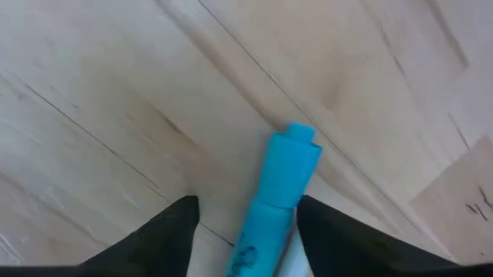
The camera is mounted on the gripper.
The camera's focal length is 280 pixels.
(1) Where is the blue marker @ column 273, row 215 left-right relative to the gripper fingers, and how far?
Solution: Right: 0.4 in.
